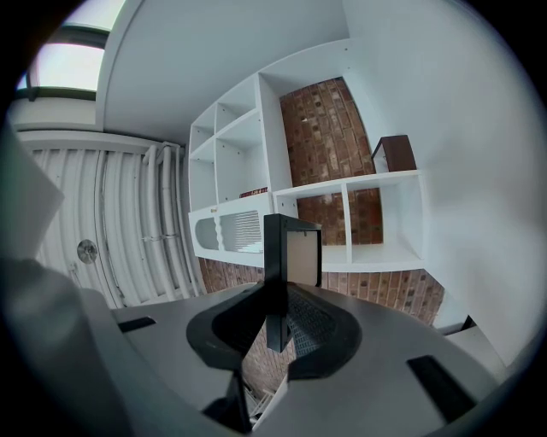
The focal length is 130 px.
i need the depth for the spot at 222,214
Spell it out.
=> twenty-four inches
Is the spot at 317,316 nearer the camera than the spot at 201,216 is?
=> yes
What is the depth value of the spot at 271,235? Spell it out.
=> four inches
Using depth, how far is the spot at 190,216 from the spot at 317,316? Spell it out.
=> thirty-seven inches
How far is the spot at 201,216 away from the spot at 383,292? Spell it out.
=> forty-five inches
Pick the nearer of the spot at 383,292 and the spot at 190,216.
=> the spot at 383,292
distance from camera to the spot at 156,257? Spell it out.
=> thirty-eight inches
